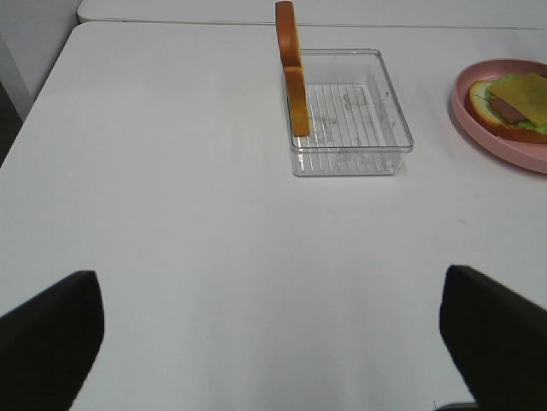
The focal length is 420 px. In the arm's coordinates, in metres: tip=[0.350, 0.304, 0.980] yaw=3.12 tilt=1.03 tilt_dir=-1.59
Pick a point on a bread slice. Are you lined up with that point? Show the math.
Bread slice: pixel (295, 77)
Spot straight below the gripper: below the image
Error right in the image ≈ 0.030 m
Error up in the image ≈ 0.328 m
Image right, in the arm's axes = (cos(yaw), sin(yaw)) = (cos(3.12), sin(3.12)) = (-1.000, 0.022)
Image up, in the arm's axes = (-sin(yaw), cos(yaw)) = (-0.022, -1.000)
Move = error right * image right + error up * image up = 0.030 * (-1.000, 0.022) + 0.328 * (-0.022, -1.000) = (-0.037, -0.327) m
Goal = tip + move = (0.350, 0.304) + (-0.037, -0.327) = (0.313, -0.023) m
Distance to move = sqrt((-0.037)^2 + (-0.327)^2) = 0.329 m
Lined up (within 0.02 m)? 0.329 >= 0.02, so no
